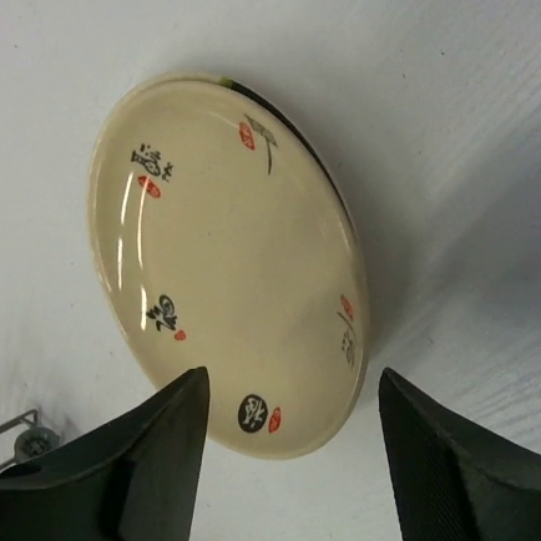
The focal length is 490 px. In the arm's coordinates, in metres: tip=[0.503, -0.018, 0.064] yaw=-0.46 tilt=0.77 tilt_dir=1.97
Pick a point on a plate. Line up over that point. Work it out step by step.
Plate: at (228, 261)
Going straight down, the gripper lands at: (346, 329)
Gap right in the picture ≈ -0.063 m
Gap up in the picture ≈ 0.011 m
Picture right, in the arm's axes = (cos(yaw), sin(yaw)) = (cos(-0.46), sin(-0.46)) = (0.896, -0.444)
Picture up, in the arm's axes = (-sin(yaw), cos(yaw)) = (0.444, 0.896)
Move = gap right * picture right + gap up * picture up = -0.063 * (0.896, -0.444) + 0.011 * (0.444, 0.896) = (-0.052, 0.038) m
Goal = tip + move = (0.503, -0.018) + (-0.052, 0.038) = (0.451, 0.020) m
Length of the move = sqrt((-0.052)^2 + 0.038^2) = 0.064 m
Lined up already (within 0.02 m)? 0.064 >= 0.02, so no
